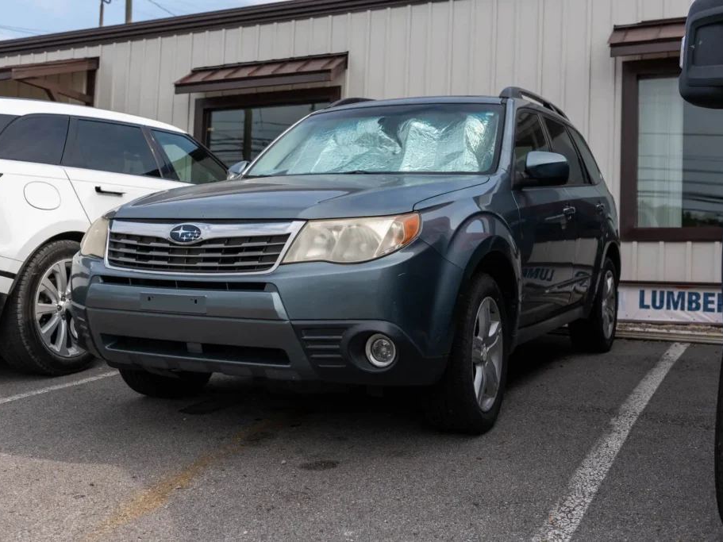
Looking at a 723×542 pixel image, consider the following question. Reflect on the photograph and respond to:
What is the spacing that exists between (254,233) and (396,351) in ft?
2.36

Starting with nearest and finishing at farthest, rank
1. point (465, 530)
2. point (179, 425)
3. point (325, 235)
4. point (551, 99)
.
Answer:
1. point (465, 530)
2. point (325, 235)
3. point (179, 425)
4. point (551, 99)

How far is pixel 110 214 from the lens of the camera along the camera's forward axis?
3.63 meters

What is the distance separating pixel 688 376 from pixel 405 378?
2.95m

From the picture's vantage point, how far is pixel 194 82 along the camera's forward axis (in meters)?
10.3

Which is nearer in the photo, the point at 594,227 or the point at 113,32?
the point at 594,227

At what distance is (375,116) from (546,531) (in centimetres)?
266

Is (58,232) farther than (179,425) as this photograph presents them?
Yes

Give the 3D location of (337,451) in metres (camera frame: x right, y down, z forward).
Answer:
(-0.10, 0.77, 3.41)

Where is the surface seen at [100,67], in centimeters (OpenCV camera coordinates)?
(-379, -295, 1154)

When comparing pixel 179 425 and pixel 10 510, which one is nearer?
pixel 10 510

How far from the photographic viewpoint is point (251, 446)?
11.4ft

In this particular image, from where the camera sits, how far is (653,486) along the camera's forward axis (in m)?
3.01

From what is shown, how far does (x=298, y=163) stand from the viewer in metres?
4.36

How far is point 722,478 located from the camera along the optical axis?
2.32m

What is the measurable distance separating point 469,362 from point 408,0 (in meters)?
7.13

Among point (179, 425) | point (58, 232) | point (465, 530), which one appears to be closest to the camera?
point (465, 530)

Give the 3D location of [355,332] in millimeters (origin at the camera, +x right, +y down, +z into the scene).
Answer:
(-24, 230, 3000)

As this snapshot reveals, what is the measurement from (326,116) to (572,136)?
1932mm

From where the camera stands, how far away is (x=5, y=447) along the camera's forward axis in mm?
3465

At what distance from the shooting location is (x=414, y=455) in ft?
11.0

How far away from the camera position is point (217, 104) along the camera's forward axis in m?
10.8

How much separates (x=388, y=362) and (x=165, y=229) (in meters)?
1.08
